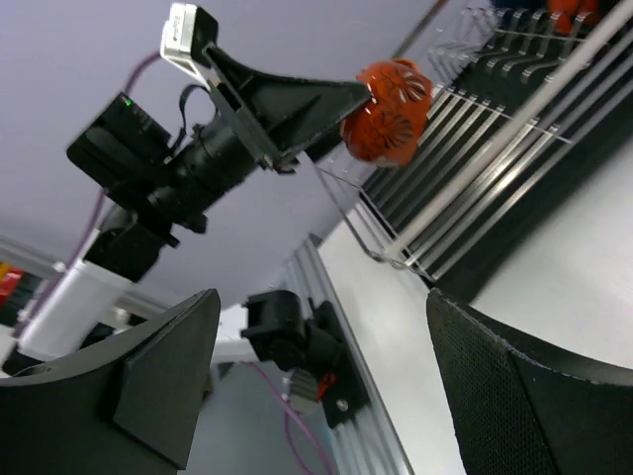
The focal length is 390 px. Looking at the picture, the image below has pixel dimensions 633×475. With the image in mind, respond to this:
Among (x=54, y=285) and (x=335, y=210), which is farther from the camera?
(x=335, y=210)

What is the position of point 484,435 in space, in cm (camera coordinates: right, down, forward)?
(4.1, 4.9, 9.8)

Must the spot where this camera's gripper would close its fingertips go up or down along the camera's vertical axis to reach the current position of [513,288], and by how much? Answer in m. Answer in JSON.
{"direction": "down", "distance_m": 0.030}

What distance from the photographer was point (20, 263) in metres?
0.655

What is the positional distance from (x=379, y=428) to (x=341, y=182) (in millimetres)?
449

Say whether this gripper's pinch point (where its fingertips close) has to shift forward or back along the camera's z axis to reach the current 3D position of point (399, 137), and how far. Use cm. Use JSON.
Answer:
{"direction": "forward", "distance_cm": 15.0}

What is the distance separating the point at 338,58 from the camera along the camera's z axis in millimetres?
632

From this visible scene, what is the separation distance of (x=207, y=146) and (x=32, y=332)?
0.930 feet

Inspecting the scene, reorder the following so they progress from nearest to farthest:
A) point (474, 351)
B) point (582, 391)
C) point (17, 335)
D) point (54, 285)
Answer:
point (582, 391), point (474, 351), point (54, 285), point (17, 335)

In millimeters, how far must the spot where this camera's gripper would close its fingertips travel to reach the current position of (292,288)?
614

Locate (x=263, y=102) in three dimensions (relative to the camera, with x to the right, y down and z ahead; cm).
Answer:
(-4.5, -10.5, 29.0)

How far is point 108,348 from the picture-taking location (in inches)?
3.49

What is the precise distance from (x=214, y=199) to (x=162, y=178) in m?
0.047

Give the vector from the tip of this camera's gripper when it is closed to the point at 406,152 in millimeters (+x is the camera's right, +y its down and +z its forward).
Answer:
(67, -90, 161)

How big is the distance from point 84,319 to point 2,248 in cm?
36.4

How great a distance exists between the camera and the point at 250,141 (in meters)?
0.299

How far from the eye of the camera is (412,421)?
0.429 meters

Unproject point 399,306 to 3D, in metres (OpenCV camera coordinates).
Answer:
(0.101, 0.085, 0.529)

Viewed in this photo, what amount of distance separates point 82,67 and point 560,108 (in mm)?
618

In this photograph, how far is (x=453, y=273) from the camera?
0.413 meters

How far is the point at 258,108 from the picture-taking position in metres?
0.291

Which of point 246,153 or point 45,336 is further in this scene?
point 45,336

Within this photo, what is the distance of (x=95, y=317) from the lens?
414mm

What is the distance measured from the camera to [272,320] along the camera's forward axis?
0.476 metres

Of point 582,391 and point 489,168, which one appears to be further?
point 489,168

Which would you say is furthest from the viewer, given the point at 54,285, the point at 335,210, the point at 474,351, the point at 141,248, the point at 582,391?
the point at 335,210

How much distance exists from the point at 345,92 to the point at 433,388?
0.324 m
